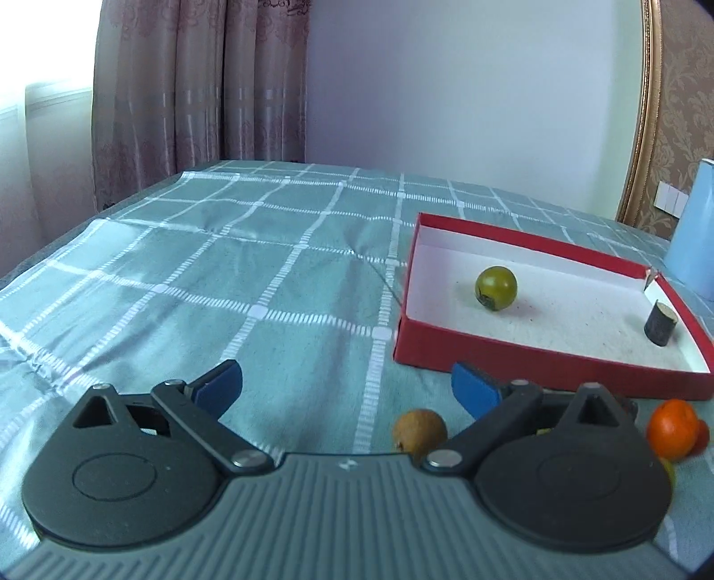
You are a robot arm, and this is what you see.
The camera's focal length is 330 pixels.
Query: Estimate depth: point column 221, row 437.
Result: approximately 2.7 inches
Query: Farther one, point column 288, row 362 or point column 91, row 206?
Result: point column 91, row 206
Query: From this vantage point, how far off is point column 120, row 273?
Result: approximately 10.3 inches
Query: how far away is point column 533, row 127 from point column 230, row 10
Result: approximately 41.3 inches
